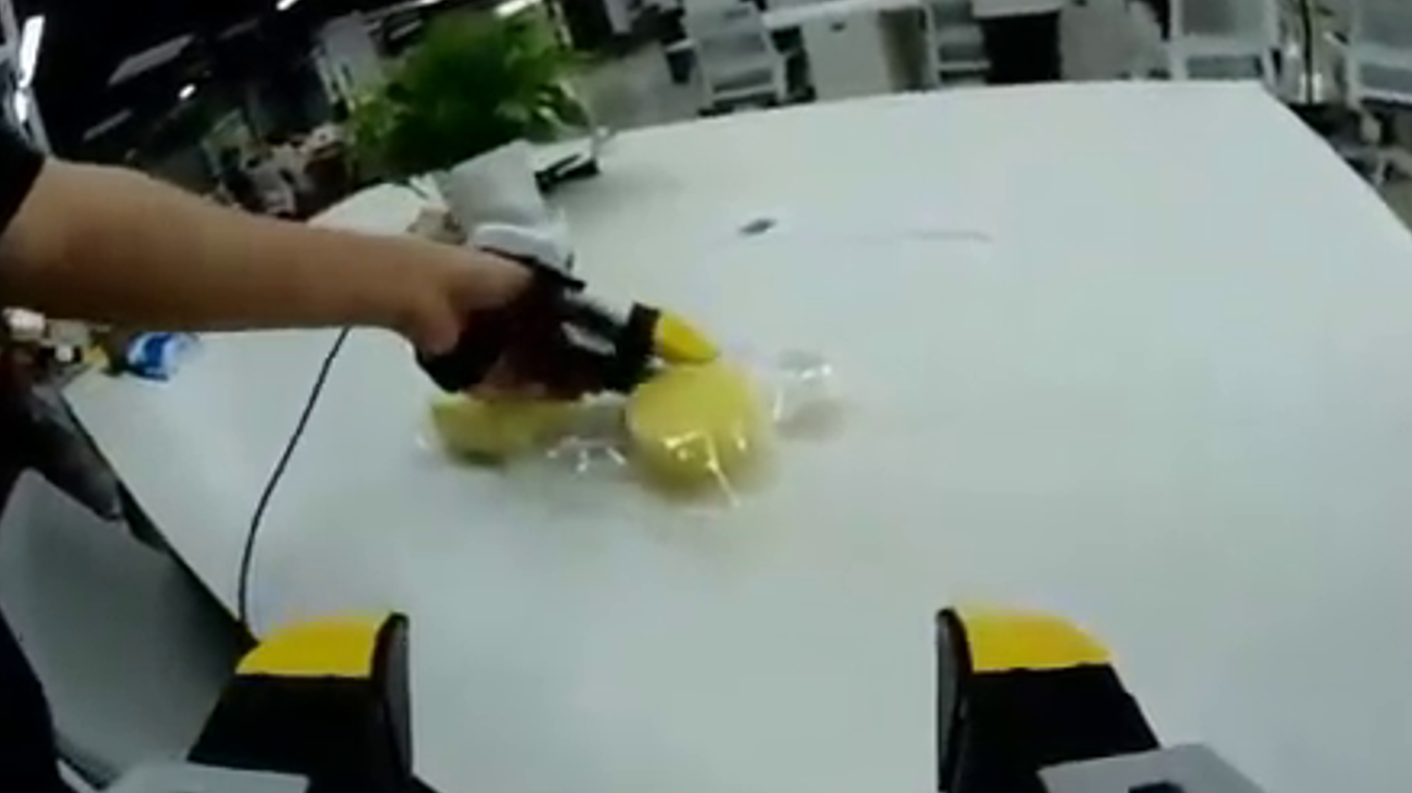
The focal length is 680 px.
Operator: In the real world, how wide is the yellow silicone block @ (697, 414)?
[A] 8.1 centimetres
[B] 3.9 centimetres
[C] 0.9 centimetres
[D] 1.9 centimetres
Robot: A
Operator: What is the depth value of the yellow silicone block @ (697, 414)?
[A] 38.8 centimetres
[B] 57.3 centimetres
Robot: A
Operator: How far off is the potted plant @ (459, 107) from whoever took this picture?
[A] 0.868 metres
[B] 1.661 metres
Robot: A
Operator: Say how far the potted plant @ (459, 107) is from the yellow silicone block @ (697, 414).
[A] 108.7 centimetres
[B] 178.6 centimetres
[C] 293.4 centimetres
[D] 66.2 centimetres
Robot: D
